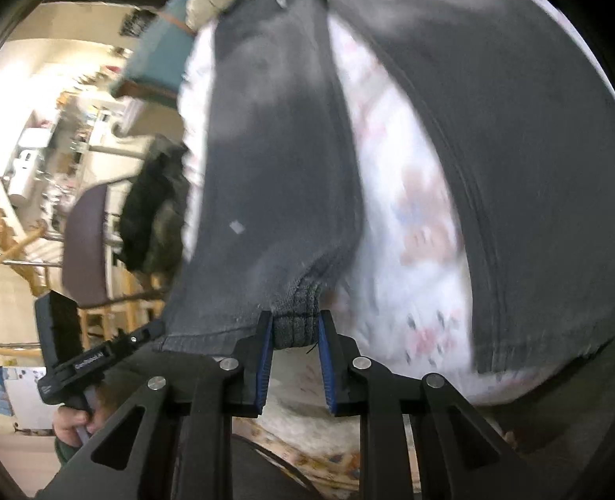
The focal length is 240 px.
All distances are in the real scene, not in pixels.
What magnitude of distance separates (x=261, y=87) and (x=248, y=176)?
0.156m

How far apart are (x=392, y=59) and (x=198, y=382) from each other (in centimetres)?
30.2

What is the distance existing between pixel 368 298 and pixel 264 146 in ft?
0.734

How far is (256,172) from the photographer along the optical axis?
0.295 m

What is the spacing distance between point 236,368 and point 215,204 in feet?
0.974

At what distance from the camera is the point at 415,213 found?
0.180 m

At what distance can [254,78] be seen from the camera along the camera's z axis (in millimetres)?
323

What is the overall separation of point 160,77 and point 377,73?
559mm

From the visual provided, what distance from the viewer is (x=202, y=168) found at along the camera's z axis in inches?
14.31

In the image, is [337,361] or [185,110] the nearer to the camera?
[337,361]

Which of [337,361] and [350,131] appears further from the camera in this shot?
[350,131]

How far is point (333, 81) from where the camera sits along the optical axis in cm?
23.6

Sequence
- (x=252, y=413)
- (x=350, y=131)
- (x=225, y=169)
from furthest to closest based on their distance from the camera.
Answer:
(x=225, y=169) → (x=350, y=131) → (x=252, y=413)

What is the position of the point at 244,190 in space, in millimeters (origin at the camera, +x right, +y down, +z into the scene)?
(-82, -78, 303)

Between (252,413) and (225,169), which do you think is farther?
(225,169)

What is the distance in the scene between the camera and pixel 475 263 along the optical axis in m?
0.145

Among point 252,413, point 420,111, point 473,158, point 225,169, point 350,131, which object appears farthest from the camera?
point 225,169

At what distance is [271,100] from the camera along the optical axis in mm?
292

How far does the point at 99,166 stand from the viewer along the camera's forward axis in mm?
1699

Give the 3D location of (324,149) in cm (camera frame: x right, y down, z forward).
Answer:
(1.8, -10.6, 23.9)

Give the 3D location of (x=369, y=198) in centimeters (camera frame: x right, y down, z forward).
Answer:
(5.5, -4.5, 20.7)

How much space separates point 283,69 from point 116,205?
2422 mm

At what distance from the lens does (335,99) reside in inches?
9.23
